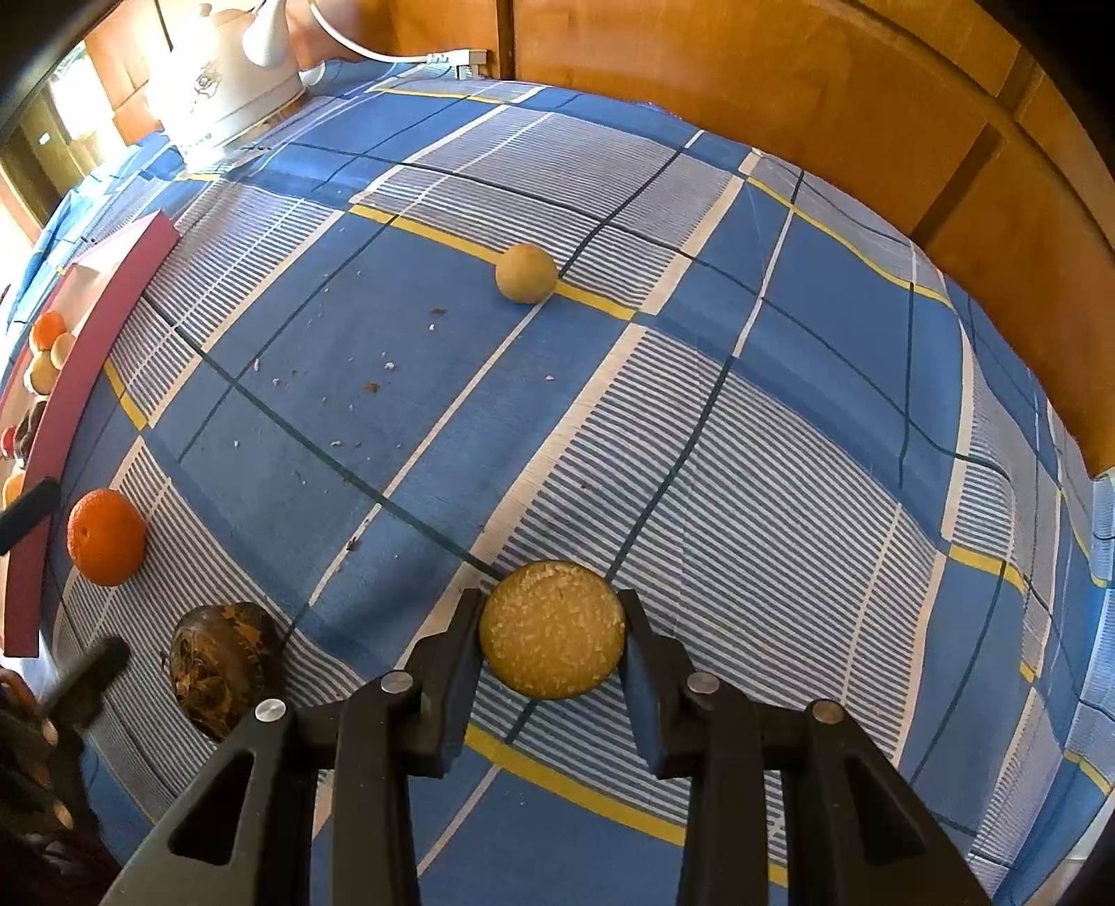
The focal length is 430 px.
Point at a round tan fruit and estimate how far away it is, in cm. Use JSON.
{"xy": [552, 629], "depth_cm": 9.8}
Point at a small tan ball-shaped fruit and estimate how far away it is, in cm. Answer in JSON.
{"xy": [527, 274], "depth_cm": 14.5}
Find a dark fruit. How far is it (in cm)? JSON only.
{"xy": [224, 666], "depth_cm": 8.9}
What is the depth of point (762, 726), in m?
0.067
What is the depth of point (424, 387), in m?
0.146
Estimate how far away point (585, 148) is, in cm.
19.5
